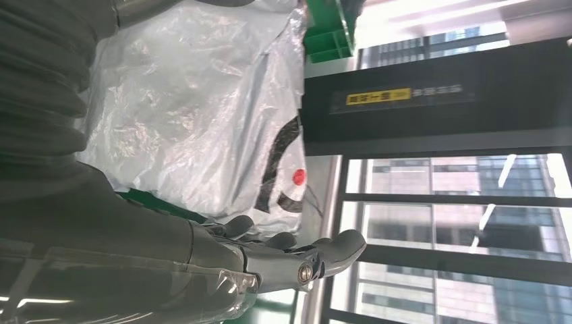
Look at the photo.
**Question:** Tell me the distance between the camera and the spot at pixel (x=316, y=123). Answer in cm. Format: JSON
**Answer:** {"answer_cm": 45.9}

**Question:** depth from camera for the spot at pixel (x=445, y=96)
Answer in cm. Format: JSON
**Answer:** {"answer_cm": 39.3}

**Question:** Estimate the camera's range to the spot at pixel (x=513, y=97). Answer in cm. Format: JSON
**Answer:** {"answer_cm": 35.5}

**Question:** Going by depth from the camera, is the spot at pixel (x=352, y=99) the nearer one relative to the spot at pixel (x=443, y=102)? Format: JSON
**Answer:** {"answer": false}

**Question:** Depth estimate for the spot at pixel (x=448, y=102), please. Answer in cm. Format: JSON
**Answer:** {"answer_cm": 38.7}

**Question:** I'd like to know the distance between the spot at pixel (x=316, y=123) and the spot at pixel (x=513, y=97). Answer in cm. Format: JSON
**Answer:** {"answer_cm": 25.5}

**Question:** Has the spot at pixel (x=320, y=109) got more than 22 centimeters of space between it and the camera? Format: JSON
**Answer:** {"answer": true}

